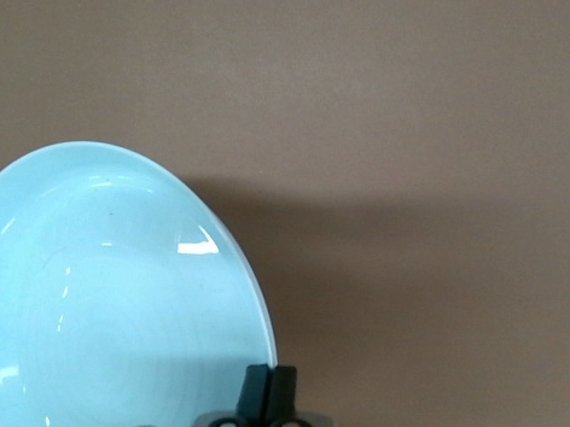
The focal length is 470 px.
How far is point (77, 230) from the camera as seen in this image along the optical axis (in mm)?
194

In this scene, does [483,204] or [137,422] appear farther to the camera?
[483,204]

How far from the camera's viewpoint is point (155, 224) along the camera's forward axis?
18.6cm

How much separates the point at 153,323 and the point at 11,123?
24.8 centimetres

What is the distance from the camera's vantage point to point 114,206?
7.46 inches

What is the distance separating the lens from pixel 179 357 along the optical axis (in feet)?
0.613

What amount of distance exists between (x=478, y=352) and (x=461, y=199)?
0.127 m

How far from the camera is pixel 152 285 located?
7.42 inches

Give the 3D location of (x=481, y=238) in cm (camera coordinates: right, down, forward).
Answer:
(15.3, 1.9, 35.6)

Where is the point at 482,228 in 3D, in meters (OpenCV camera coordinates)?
(0.153, 0.012, 0.355)

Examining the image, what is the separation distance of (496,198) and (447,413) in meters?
0.182

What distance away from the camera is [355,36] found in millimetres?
338

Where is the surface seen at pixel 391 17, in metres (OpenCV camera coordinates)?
(0.077, -0.141, 0.335)

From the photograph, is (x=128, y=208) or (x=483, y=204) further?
(x=483, y=204)

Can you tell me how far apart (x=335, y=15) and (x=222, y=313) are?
0.808ft

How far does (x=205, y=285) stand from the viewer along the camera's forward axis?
0.596 ft

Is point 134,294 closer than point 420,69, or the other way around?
point 134,294

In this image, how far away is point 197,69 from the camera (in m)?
0.344

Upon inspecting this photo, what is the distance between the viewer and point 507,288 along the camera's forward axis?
36.1 cm

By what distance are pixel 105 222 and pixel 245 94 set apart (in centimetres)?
18.4

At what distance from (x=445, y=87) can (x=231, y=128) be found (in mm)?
160
